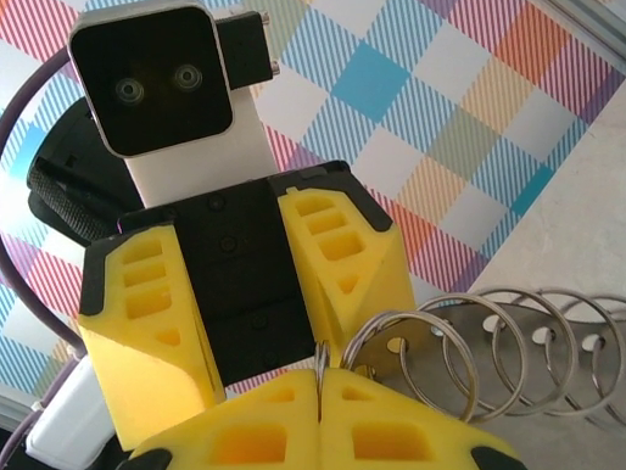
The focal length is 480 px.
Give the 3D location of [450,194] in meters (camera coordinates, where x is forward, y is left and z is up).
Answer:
(0.762, -0.218, 0.066)

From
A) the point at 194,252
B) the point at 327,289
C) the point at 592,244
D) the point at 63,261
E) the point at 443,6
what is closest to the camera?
the point at 327,289

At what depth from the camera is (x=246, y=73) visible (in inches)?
6.17

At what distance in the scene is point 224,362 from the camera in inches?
6.69

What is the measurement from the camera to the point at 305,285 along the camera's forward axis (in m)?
0.140

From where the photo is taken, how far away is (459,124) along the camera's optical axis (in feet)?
2.381

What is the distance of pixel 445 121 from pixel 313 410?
2.322 feet

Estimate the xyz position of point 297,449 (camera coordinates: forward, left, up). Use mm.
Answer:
(64, 2, -28)

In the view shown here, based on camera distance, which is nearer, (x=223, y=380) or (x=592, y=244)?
(x=223, y=380)

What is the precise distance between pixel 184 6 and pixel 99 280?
82 mm

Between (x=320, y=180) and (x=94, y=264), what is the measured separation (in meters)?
0.072

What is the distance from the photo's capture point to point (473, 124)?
2.387ft

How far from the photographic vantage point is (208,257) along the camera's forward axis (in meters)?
0.165

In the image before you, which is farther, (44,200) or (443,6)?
(443,6)

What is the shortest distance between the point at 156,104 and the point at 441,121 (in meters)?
0.637

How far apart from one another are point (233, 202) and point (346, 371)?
8.9cm

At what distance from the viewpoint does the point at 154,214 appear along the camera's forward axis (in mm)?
162

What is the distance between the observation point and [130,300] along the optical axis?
4.60 inches

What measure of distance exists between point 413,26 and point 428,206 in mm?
273

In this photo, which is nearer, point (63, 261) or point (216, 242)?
point (216, 242)

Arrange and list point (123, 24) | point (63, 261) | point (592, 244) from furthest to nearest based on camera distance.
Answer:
point (63, 261) > point (592, 244) > point (123, 24)

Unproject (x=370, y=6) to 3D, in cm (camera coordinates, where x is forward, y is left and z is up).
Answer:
(66.0, -8.2, 32.3)

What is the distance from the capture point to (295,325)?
0.572 feet
